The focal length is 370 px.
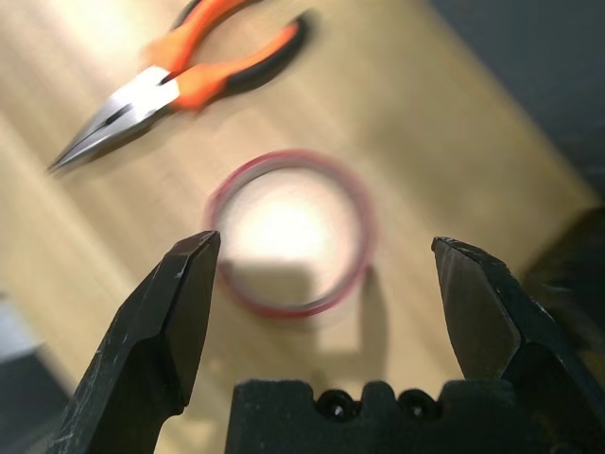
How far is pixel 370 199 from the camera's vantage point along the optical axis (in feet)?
0.689

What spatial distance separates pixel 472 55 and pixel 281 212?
152mm

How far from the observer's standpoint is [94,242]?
0.197m

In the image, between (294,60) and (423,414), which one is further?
(294,60)

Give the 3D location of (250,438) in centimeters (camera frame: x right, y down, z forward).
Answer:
(-0.7, 3.1, 5.4)

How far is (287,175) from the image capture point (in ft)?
0.687

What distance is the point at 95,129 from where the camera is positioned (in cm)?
20.4

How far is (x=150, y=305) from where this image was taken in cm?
8.2

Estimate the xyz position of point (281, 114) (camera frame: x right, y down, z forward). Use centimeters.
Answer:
(-0.8, -6.3, 21.5)

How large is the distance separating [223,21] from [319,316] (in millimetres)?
180

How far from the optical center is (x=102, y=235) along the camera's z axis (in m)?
0.198

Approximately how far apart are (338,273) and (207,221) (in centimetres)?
7.6

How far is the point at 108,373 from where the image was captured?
0.215 ft

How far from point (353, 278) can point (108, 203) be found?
0.138m

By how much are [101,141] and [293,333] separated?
0.480ft

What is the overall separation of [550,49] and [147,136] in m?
0.217

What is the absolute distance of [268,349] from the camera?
19.5 cm

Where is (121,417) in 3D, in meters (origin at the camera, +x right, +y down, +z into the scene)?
(-0.030, 0.033, 0.064)

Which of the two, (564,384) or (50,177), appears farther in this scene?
(50,177)

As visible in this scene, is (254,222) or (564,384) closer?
(564,384)

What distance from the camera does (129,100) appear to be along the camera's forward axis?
204 mm
